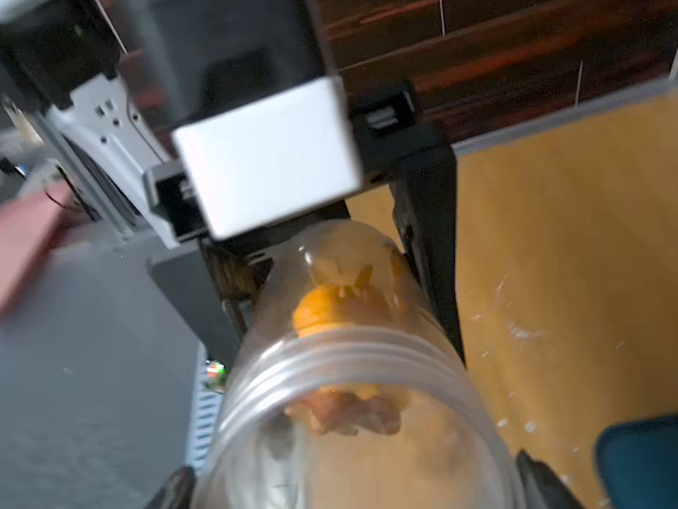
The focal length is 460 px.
Q: At what distance from the camera does the spot at pixel 643,9 appear?
(1) 69.1 centimetres
(2) 33.8 centimetres
A: 1
Q: Can you tell how far the spot at pixel 183,430 is from the camera?
(1) 32.5 centimetres
(2) 11.4 centimetres
(3) 19.3 centimetres
(4) 54.8 centimetres
A: 4
Q: Judge whether the spot at pixel 589,468 lies more than 20 centimetres away from the camera.
(1) Yes
(2) No
A: 1
Q: what is distance of the spot at pixel 172,73 to the camera
(1) 4.6 centimetres
(2) 7.5 centimetres
A: 2
Q: What's the distance to the spot at pixel 211,131 from the camera position?
(1) 3.6 centimetres
(2) 7.7 centimetres
(3) 16.6 centimetres
(4) 35.5 centimetres
A: 2
